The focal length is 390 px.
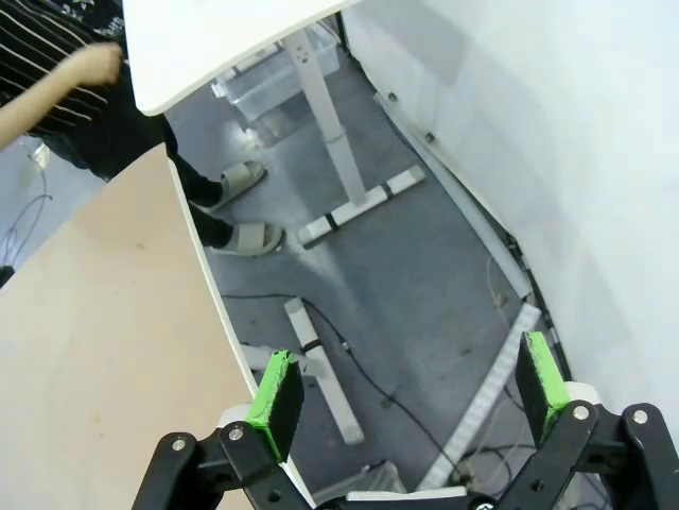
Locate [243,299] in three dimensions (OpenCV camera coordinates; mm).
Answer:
(-330, 118, 1386)

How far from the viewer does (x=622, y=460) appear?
2.83 inches

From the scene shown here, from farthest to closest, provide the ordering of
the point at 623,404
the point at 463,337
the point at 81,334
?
the point at 463,337
the point at 623,404
the point at 81,334

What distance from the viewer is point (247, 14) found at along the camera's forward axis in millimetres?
525

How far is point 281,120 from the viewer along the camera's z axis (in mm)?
1596

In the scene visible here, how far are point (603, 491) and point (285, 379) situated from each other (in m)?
1.341

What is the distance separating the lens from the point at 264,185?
5.062 ft

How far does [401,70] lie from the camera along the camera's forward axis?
1176 millimetres

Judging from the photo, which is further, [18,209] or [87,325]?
[18,209]

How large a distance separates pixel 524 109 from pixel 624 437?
0.769 metres

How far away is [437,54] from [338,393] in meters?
1.020

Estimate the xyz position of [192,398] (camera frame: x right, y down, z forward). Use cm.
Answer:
(-14.3, 13.4, 36.1)

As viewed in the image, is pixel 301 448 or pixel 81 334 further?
pixel 301 448

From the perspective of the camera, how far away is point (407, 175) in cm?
136.5

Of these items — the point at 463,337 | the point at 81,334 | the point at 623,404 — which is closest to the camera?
the point at 81,334

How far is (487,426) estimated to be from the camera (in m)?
1.049

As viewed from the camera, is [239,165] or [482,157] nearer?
[482,157]

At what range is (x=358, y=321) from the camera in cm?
125.5

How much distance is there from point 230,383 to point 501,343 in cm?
98.8

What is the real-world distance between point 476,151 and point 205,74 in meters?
0.792

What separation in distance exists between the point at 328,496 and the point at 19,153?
329.6 cm

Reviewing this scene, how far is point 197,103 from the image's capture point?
187.5 centimetres

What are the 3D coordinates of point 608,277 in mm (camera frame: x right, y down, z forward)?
(567, 23, 660)
